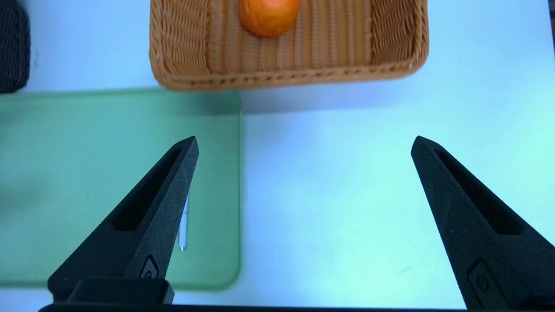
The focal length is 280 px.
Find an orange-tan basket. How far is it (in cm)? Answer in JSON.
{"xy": [355, 40], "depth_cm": 36.7}
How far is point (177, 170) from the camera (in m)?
0.10
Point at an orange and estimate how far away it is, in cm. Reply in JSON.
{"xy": [266, 15], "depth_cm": 32.1}
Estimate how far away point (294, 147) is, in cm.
37.2
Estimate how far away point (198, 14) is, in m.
0.37
